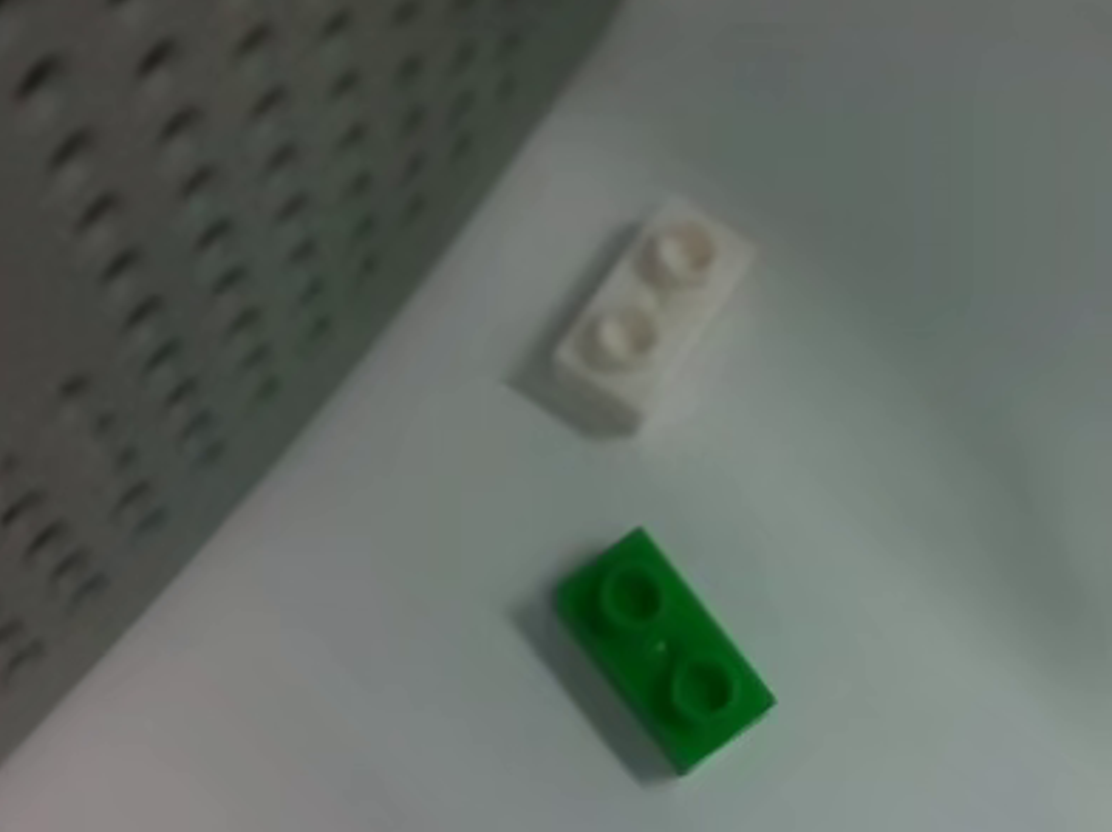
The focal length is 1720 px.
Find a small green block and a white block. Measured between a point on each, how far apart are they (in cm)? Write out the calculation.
Small green block: at (629, 609), depth ≈ 23.4 cm
White block: at (660, 298), depth ≈ 24.4 cm
Difference in the image plane ≈ 4.4 cm
Depth difference = 24.4 − 23.4 = 1.0 cm
Straight-line distance = √(difference in the image plane² + depth difference²) = √(4.4² + 1.0²) = 4.5 cm
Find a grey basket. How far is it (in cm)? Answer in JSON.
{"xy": [151, 171], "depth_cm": 14.2}
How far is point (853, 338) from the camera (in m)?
0.258
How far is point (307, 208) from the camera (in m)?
0.178
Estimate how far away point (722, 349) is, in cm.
25.4
